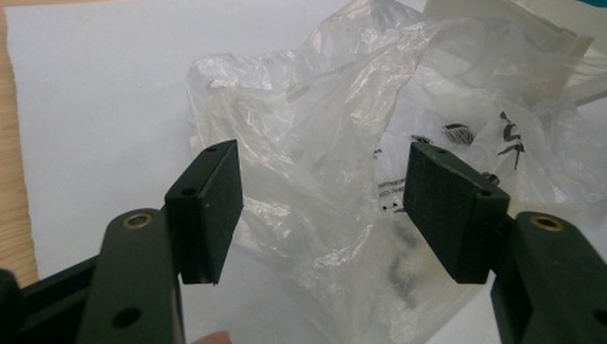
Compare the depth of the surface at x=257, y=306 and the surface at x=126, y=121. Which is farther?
The surface at x=126, y=121.
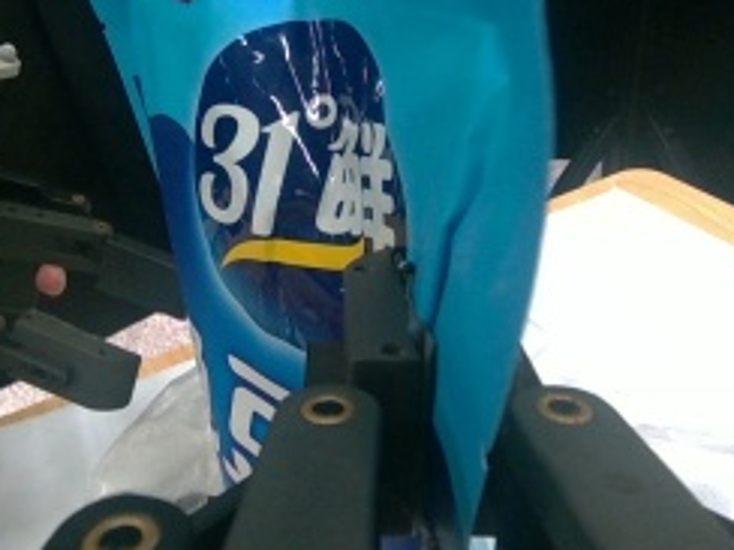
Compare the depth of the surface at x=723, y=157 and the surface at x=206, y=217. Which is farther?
The surface at x=723, y=157.
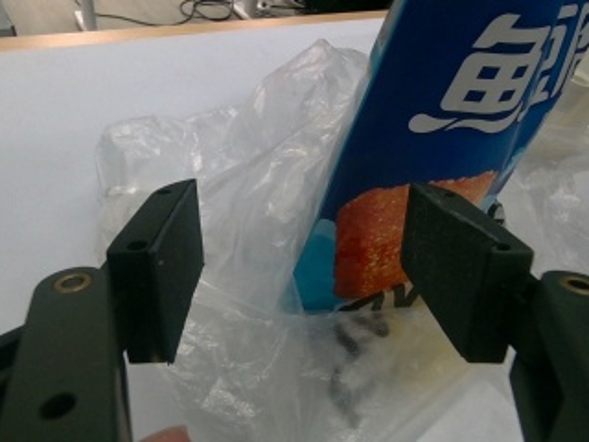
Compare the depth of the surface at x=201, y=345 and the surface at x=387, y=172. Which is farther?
The surface at x=201, y=345.
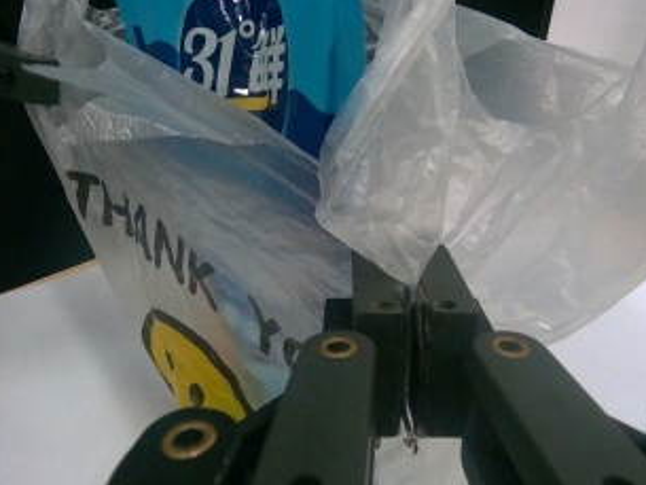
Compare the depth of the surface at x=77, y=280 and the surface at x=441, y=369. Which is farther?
The surface at x=77, y=280.
